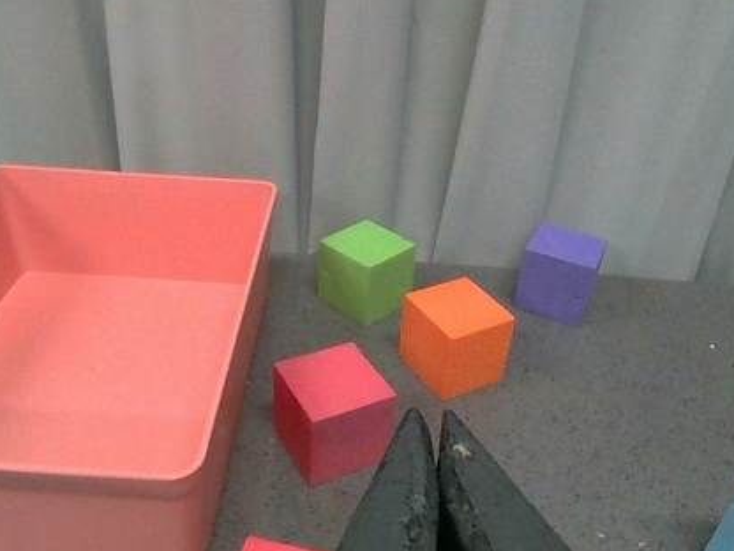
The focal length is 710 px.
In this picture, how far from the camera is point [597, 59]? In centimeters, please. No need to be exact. About 62 cm
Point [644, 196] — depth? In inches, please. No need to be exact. About 26 in
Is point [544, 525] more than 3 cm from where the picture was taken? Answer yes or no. Yes
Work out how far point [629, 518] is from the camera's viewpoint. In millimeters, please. About 447 mm
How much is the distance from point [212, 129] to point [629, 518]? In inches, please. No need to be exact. About 19 in
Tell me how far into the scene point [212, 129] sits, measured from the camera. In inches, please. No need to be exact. About 26 in
